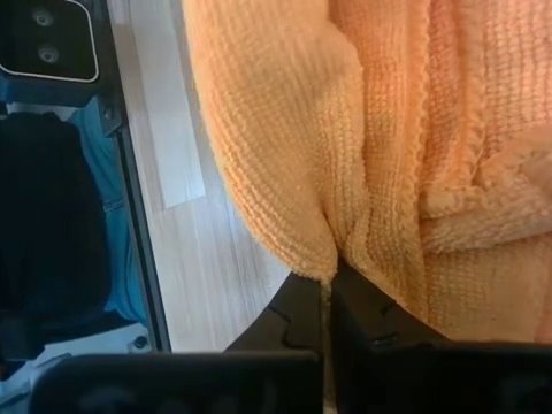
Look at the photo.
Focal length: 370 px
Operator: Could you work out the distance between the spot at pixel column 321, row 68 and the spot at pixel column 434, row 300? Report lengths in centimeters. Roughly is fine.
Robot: 7 centimetres
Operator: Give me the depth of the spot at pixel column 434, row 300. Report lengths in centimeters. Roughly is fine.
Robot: 10 centimetres
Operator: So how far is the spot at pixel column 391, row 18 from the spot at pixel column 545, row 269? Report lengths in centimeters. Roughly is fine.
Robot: 8 centimetres
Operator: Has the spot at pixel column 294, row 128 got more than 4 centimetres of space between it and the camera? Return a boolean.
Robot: true
